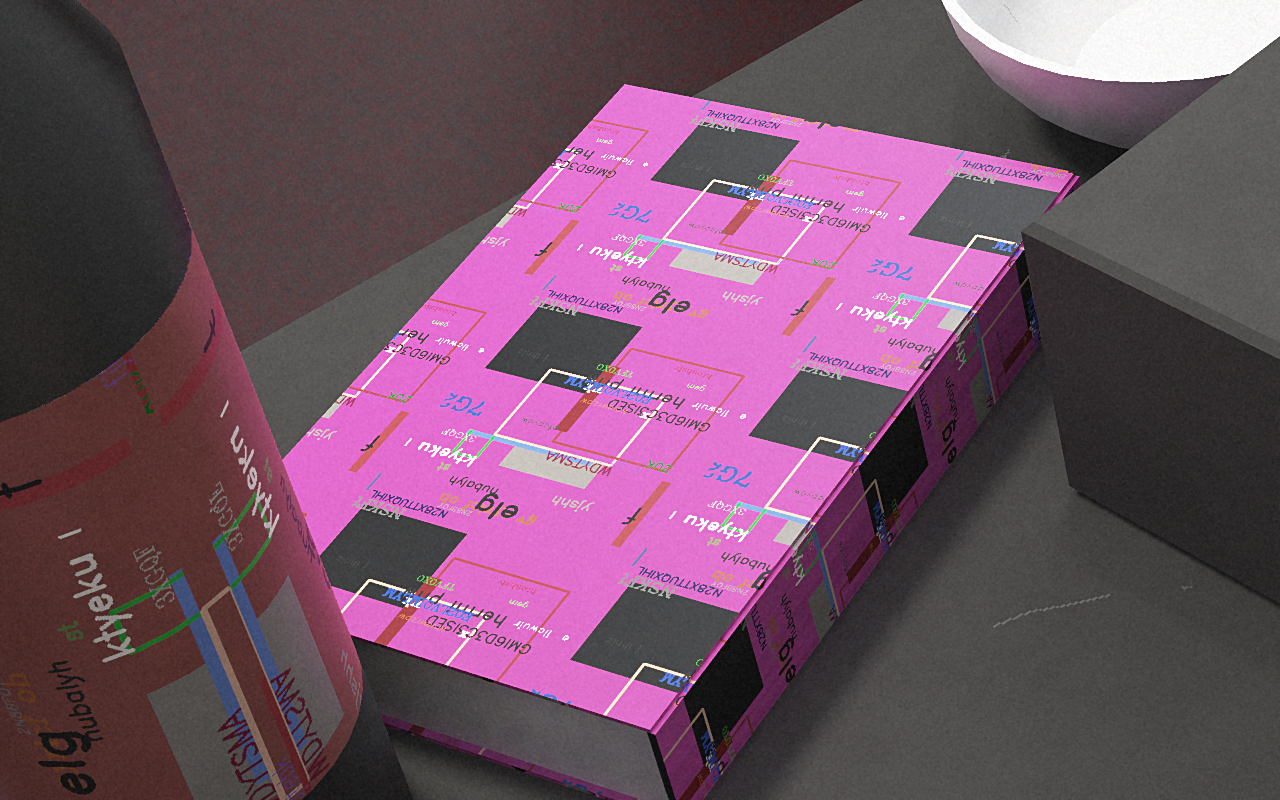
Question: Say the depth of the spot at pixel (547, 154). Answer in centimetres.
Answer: 230.0

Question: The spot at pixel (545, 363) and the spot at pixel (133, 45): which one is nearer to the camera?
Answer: spot at pixel (545, 363)

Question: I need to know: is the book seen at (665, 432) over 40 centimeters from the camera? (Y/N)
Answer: Y.

